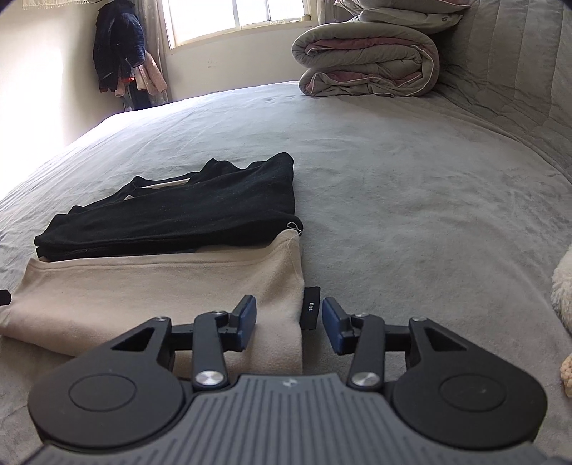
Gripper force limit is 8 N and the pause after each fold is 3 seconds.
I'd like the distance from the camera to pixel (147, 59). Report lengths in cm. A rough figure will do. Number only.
184
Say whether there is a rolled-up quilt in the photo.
Yes, there is
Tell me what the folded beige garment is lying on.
A grey bed
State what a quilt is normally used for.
It is used to keep a person warm in bed.
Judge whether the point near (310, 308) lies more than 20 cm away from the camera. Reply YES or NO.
NO
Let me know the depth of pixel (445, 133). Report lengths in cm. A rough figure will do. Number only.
42
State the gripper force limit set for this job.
The gripper force limit is 8 N.
